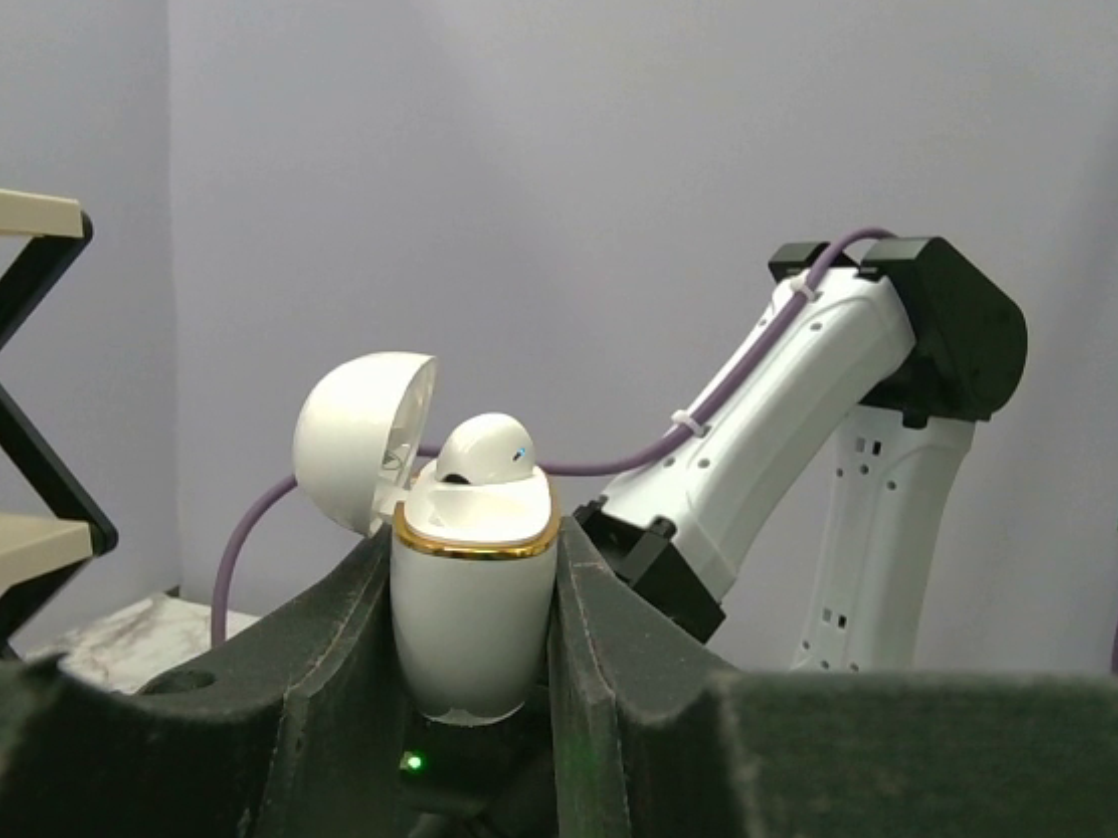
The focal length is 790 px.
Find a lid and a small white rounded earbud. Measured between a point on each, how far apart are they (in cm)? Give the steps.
Lid: at (362, 416), depth: about 12.0 cm
Small white rounded earbud: at (489, 449), depth: about 12.5 cm
Gap across the image: about 2.0 cm
Depth gap = 12.5 - 12.0 = 0.5 cm
Straight-line distance = sqrt(gap across the image^2 + depth gap^2) = sqrt(2.0^2 + 0.5^2) = 2.1 cm
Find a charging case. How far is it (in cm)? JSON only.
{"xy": [475, 547], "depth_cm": 10.4}
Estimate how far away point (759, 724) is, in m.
0.03
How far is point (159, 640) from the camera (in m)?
0.86
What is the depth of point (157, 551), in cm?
100.0
